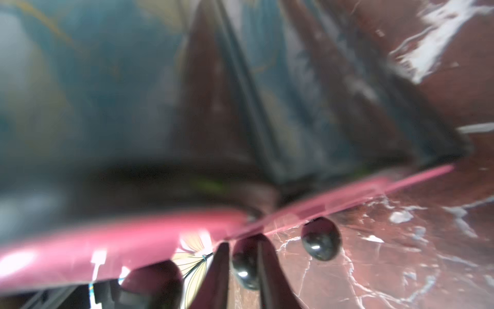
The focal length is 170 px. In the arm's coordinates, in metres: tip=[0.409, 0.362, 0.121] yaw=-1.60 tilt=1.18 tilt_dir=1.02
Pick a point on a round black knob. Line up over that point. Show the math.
Round black knob: pixel (321, 237)
Where the gripper would land: (334, 227)
Error right in the image ≈ -0.005 m
Error up in the image ≈ -0.006 m
Image right, in the arm's axes = (cos(yaw), sin(yaw)) = (cos(-1.60), sin(-1.60)) = (-0.029, -1.000)
Image up, in the arm's axes = (-sin(yaw), cos(yaw)) = (1.000, -0.029)
Move = error right · image right + error up · image up = -0.005 · (-0.029, -1.000) + (-0.006) · (1.000, -0.029) = (-0.006, 0.005) m
Goal = tip + move = (0.409, 0.362) + (-0.006, 0.005) = (0.403, 0.367) m
Length of the move = √((-0.006)² + 0.005²) = 0.008 m
Lined up before moving (within 0.02 m)? 0.008 < 0.02, so yes
